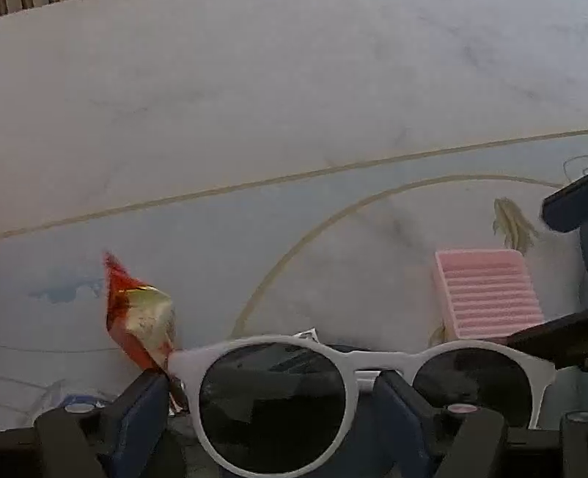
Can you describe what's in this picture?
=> A pair of sunglasses lies near dark gripper parts on a pale marble-patterned surface, with a shiny red and gold wrapped item and a pink ridged object nearby.
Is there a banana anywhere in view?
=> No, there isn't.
How far is the pale marble table seen at column 277, row 70 from where the picture was taken in centimetres? Leave out the unit.
=> 32.7
Is the white-framed sunglasses seen at column 350, row 393 more than 30 cm from where the picture was taken? (yes/no)
=> No
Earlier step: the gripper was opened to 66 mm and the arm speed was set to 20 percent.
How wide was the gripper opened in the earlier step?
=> The gripper was opened to 66 mm.
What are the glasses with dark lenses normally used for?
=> They are worn to shield the eyes from bright sunlight.
Say the depth of the pink ridged tray seen at column 490, row 294. [centimetres] Leave out the unit.
=> 19.8
